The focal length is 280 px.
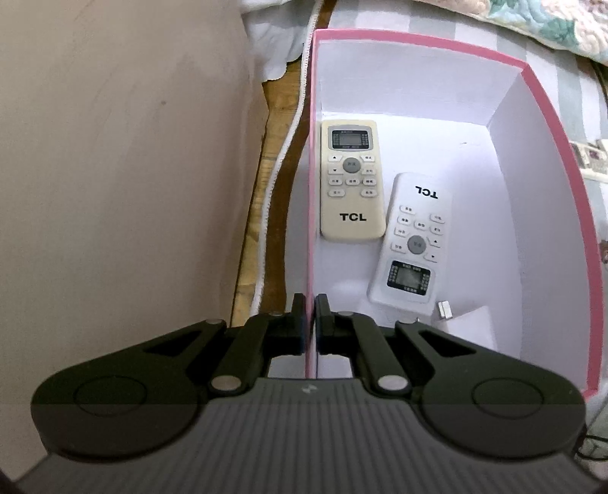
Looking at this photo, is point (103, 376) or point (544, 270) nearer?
point (103, 376)

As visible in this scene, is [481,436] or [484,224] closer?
[481,436]

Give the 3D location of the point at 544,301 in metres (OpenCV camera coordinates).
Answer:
(0.212, 0.057, 0.183)

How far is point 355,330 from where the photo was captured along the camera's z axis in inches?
3.53

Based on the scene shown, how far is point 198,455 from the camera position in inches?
1.41

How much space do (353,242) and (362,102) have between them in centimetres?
14.1

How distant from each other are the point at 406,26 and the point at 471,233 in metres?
0.238

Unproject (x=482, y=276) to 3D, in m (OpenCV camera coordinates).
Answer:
(0.161, 0.036, 0.224)

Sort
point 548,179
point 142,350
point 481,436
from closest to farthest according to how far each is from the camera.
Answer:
point 481,436 → point 142,350 → point 548,179

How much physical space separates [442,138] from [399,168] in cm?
6.4

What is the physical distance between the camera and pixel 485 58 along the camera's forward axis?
17.7 cm

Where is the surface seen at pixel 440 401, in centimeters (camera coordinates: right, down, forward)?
(2.9, 3.5, 4.8)

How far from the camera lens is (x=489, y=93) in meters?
0.212

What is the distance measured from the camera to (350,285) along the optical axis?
232 mm

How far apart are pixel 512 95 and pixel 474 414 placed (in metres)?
0.286

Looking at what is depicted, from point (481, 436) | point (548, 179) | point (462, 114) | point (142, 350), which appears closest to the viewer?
point (481, 436)

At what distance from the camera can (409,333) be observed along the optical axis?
8.2 cm

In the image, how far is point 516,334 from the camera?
8.09 inches

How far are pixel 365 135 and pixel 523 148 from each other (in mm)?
161

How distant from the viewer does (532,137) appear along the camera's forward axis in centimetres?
18.8

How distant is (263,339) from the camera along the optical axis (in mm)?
85

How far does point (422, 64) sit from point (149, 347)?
270mm
